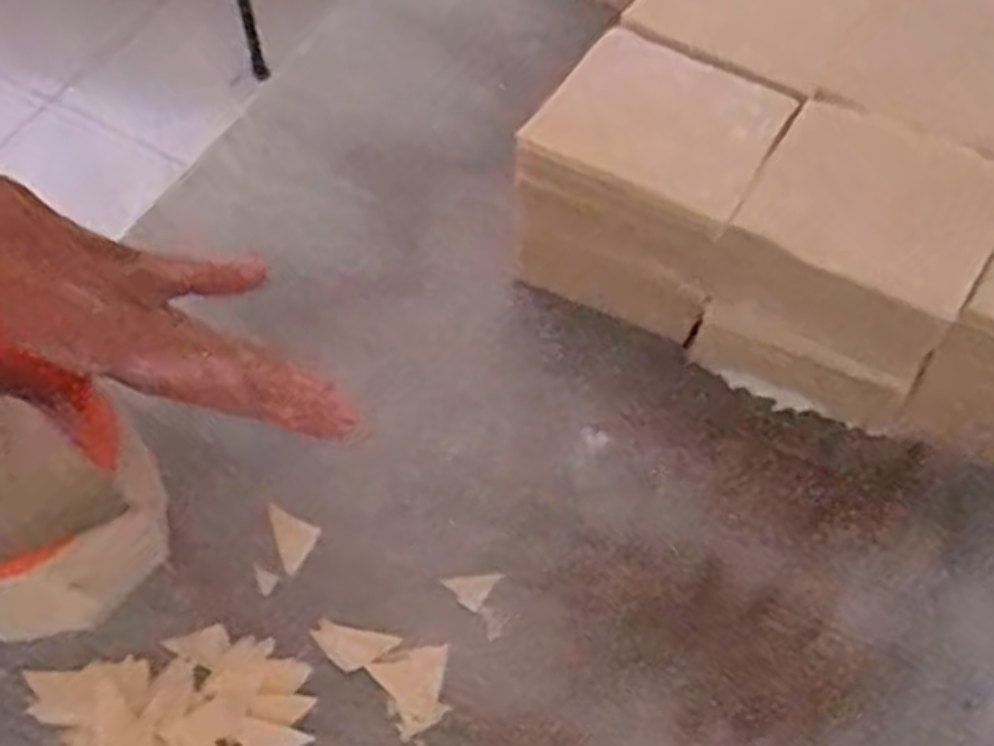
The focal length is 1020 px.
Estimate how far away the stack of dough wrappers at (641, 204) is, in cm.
40.1
